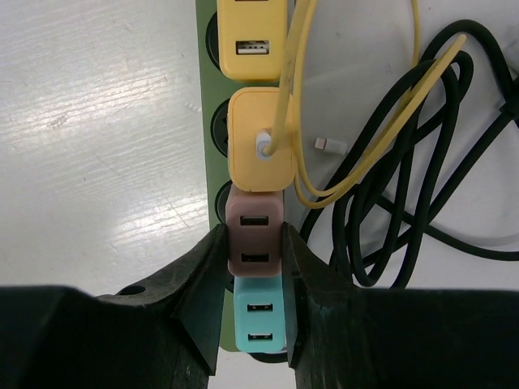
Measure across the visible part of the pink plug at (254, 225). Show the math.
Real size ≈ 3.9 cm
Endpoints: (254, 193), (254, 276)
Size in pixels = 276 - 193 = 83 px
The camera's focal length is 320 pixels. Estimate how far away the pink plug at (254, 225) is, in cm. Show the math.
Distance from the camera = focal length * real size / size in pixels = 320 * 3.9 / 83 = 15.0 cm
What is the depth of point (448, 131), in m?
0.19
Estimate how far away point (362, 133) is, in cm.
18.8
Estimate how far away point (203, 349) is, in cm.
8.6
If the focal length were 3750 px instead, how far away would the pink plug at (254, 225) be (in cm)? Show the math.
Distance from the camera = focal length * real size / size in pixels = 3750 * 3.9 / 83 = 176.2 cm
